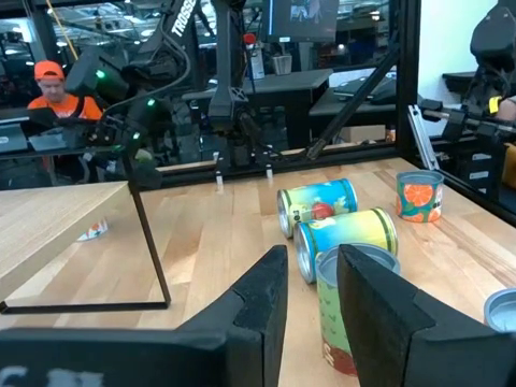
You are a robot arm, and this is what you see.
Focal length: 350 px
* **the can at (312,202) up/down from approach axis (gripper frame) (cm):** 11.0 down
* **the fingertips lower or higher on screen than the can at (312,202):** lower
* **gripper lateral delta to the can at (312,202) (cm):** 3.4 right
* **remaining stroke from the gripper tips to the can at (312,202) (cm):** 33.9
